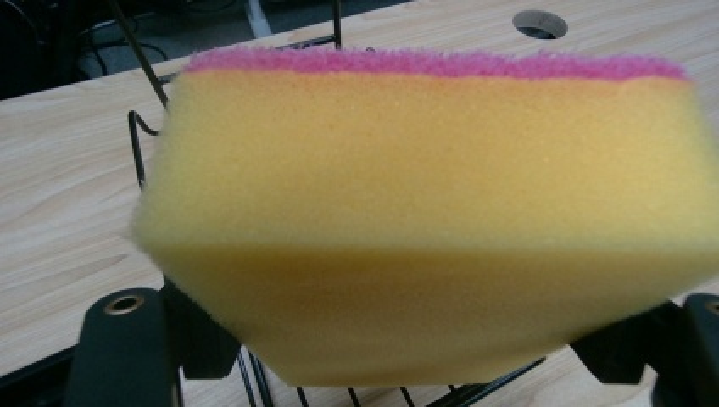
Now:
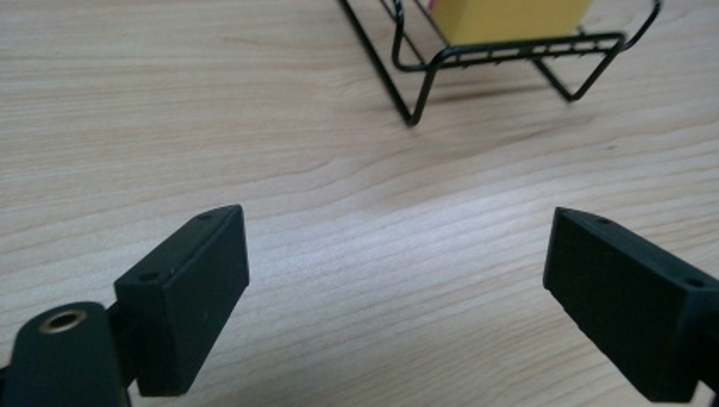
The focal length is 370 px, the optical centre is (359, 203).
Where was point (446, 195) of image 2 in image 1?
out of view
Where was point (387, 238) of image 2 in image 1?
out of view
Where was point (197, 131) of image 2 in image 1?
out of view
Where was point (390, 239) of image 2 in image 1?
out of view
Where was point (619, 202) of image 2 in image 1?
out of view
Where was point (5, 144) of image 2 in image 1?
out of view
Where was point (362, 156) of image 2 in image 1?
out of view
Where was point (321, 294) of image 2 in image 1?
out of view
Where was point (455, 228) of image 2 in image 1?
out of view
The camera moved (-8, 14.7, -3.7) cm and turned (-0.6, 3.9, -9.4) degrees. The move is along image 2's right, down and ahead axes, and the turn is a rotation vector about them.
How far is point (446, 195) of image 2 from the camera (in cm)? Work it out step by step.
Match in image 1: out of view, so can't triangulate
Depth: about 16.6 cm
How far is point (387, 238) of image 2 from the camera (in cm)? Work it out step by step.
Match in image 1: out of view, so can't triangulate
Depth: about 15.0 cm
